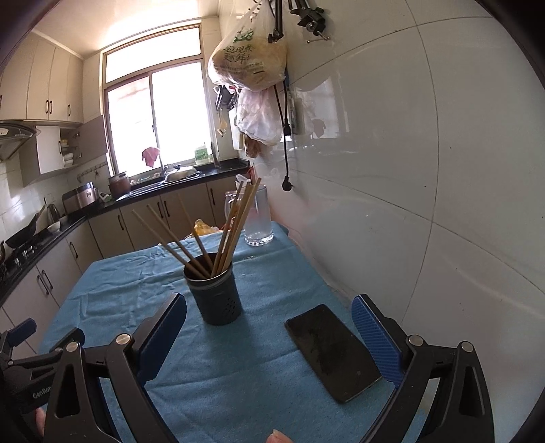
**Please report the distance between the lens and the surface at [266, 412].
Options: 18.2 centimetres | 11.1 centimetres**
18.2 centimetres

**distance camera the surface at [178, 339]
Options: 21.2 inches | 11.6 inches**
11.6 inches

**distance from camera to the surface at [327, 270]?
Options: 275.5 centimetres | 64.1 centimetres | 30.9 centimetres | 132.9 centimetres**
64.1 centimetres

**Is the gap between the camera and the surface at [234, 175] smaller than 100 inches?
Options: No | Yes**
Yes

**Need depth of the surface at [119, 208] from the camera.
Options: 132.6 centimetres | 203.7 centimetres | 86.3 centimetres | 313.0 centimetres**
132.6 centimetres

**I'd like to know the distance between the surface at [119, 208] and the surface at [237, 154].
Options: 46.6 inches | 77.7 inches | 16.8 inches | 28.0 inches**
46.6 inches

